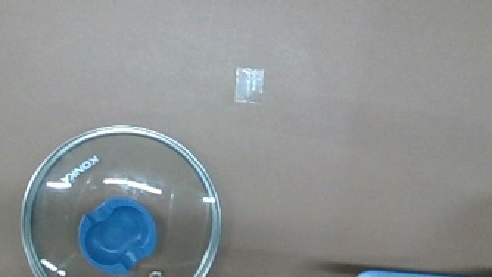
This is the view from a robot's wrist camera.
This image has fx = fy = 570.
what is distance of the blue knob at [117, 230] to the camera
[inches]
About 17.7 inches.
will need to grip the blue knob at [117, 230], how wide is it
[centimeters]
About 6.1 centimeters.
